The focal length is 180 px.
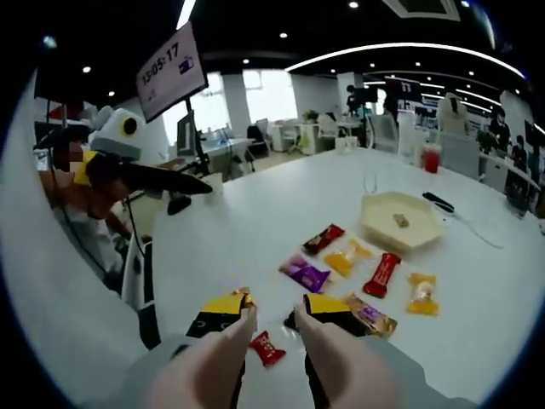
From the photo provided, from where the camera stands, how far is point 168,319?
0.211 meters

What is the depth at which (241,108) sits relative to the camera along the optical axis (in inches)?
175.03

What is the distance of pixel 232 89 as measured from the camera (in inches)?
161.02

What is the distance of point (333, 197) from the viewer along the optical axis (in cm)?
48.6

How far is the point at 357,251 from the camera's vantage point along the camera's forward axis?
0.894 feet

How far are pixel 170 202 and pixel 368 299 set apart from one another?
66.9 cm

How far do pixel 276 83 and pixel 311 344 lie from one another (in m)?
6.073

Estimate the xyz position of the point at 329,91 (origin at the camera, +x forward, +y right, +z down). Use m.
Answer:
(5.413, 1.980, -4.440)

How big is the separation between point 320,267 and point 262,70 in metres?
5.897

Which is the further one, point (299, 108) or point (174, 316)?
point (299, 108)

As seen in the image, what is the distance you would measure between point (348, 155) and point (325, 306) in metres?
0.931

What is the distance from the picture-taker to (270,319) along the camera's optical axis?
210 mm

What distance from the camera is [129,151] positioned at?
0.170 m

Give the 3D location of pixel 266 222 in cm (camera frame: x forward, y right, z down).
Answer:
(42.2, -2.0, 2.7)

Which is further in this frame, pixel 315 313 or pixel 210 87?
pixel 210 87

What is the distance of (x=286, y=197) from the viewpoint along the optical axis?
0.528 meters

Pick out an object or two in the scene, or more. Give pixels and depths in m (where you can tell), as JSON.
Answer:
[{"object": "red drink cup", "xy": [432, 158]}, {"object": "beige hexagonal container", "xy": [399, 223], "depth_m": 0.323}, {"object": "dark red bar", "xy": [324, 239], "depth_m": 0.319}, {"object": "brown pack", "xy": [370, 313], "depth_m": 0.174}, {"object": "purple pack", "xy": [305, 273], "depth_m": 0.257}, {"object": "small red candy", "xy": [266, 348], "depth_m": 0.167}]

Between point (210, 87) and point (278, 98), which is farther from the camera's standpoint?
point (278, 98)
